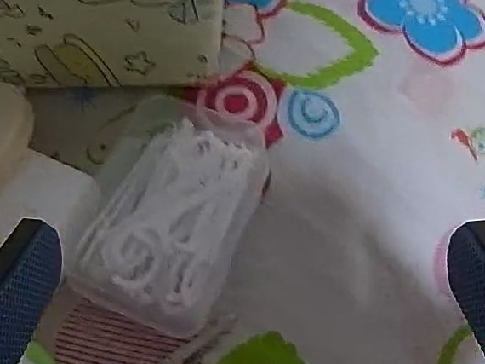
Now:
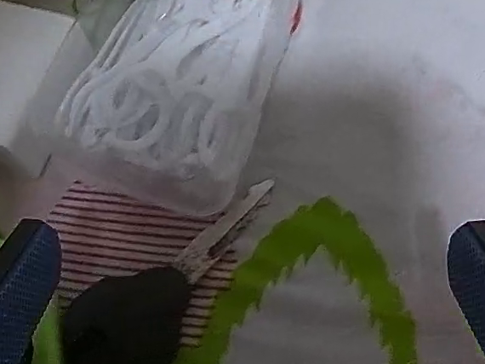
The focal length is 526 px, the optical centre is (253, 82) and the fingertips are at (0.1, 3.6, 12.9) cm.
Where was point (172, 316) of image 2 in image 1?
out of view
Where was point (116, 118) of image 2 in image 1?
[121, 264]
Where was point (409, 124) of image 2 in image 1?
[346, 278]
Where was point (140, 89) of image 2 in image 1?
[140, 241]
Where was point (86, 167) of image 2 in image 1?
[94, 291]
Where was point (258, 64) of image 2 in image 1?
[231, 226]
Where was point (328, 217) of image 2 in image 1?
[274, 345]
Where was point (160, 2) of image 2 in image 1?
[159, 174]
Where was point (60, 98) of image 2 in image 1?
[79, 236]
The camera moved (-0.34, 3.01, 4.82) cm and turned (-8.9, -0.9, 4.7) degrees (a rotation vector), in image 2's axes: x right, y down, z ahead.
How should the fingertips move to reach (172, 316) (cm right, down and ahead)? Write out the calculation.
Same point in image 1: out of view, so can't triangulate
Estimated depth ~ 12.7 cm
Right of the camera ~ -2.1 cm
Down from the camera ~ 6.1 cm
Offset = (right, down, depth) - fingertips = (-2.1, 6.1, 12.7) - (0.1, 3.6, 12.9) = (-2.2, 2.5, -0.2) cm
Is that point where the fingertips would close? no
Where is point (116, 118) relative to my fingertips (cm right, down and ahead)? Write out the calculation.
Same point in image 1: (121, 264)
Lens distortion: too large to triangulate
Estimated depth ~ 13.7 cm
Right of the camera = (x - centre x) * depth / focal length = (116 - 253) * 13.7 / 526 = -3.6 cm
Down from the camera = (y - centre y) * depth / focal length = (118 - 82) * 13.7 / 526 = 0.9 cm
Offset = (right, down, depth) - fingertips = (-3.6, 0.9, 13.7) - (0.1, 3.6, 12.9) = (-3.7, -2.7, 0.8) cm
Is that point where the fingertips would close? no
